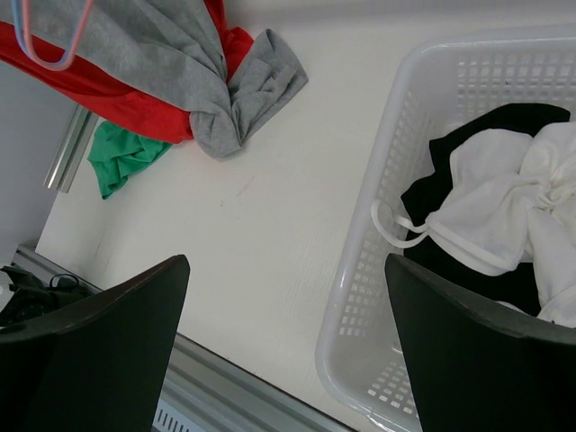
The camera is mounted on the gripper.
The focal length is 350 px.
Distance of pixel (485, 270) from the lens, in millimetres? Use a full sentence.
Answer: The distance from the camera to pixel (485, 270) is 284 mm.
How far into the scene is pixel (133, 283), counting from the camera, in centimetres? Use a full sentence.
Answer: In camera coordinates, pixel (133, 283) has a depth of 10.7 cm.
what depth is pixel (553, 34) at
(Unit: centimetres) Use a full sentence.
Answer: The estimated depth of pixel (553, 34) from the camera is 29.2 cm.
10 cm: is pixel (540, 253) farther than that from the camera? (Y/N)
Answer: Y.
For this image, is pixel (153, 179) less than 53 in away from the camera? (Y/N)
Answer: Y.
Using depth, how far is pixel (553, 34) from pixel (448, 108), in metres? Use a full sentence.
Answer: A straight line from pixel (553, 34) to pixel (448, 108) would be 0.111 m long.
